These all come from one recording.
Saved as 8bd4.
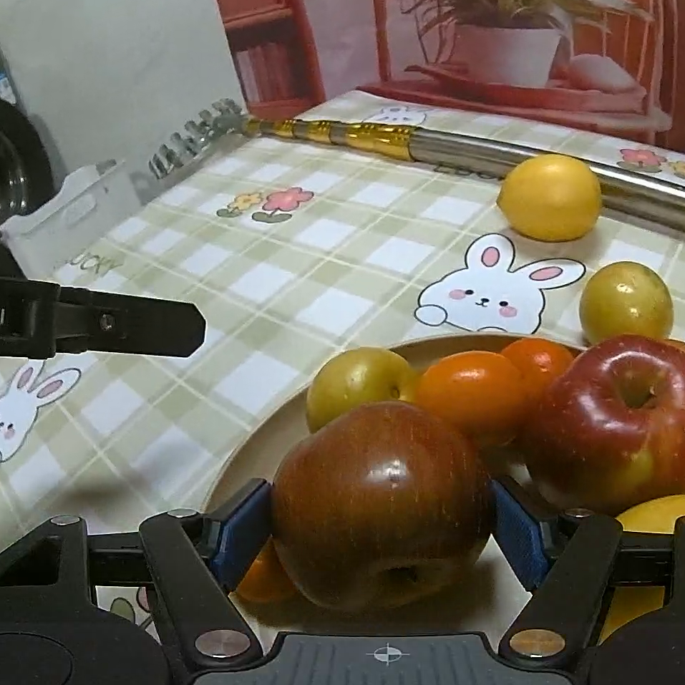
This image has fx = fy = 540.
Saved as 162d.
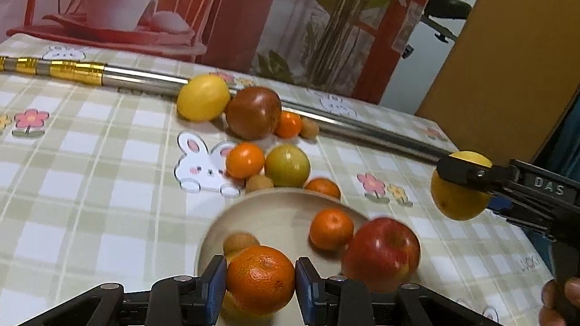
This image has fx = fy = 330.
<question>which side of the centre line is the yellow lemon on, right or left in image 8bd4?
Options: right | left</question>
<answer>right</answer>
